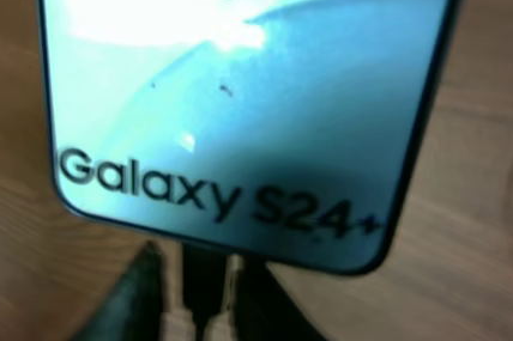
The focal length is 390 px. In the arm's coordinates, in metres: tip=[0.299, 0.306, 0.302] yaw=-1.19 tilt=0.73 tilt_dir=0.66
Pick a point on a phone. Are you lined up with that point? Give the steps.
Phone: pixel (247, 25)
Spot straight below the gripper: (283, 240)
Gap right in the picture ≈ 0.017 m (measured parallel to the ground, though from here the point appears left of the landing spot)
Gap up in the picture ≈ 0.038 m
Picture right, in the arm's axes = (cos(yaw), sin(yaw)) = (cos(-1.19), sin(-1.19)) = (0.372, -0.928)
Picture up, in the arm's axes = (-sin(yaw), cos(yaw)) = (0.928, 0.372)
Move = gap right × picture right + gap up × picture up = 0.017 × (0.372, -0.928) + 0.038 × (0.928, 0.372) = (0.042, -0.002) m
Goal = tip + move = (0.299, 0.306) + (0.042, -0.002) = (0.341, 0.304) m
Length of the move = √(0.042² + (-0.002)²) = 0.042 m
Lined up (within 0.02 m)? 0.042 ≥ 0.02, so no
